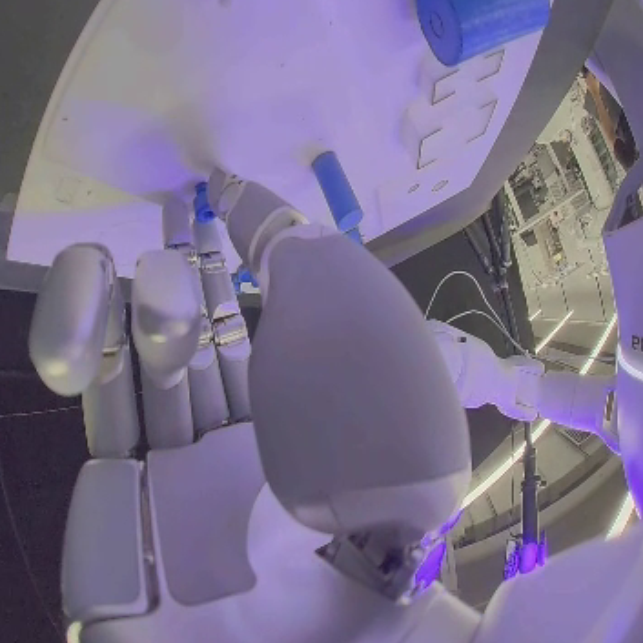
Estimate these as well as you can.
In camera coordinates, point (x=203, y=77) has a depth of 2.7 in.
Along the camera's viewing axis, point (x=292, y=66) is 3.2 in out.
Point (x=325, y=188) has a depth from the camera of 5.2 in.
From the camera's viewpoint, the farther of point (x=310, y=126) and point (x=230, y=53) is point (x=310, y=126).
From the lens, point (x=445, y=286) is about 30.2 in away.
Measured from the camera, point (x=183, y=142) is 3.6 in away.
